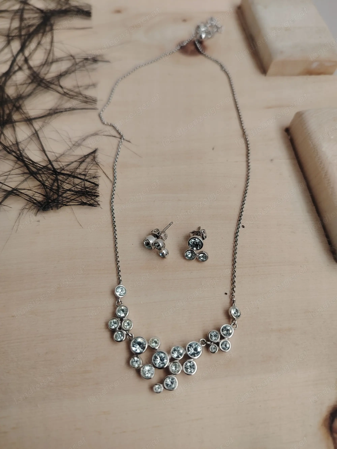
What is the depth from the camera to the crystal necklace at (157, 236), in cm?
15.8
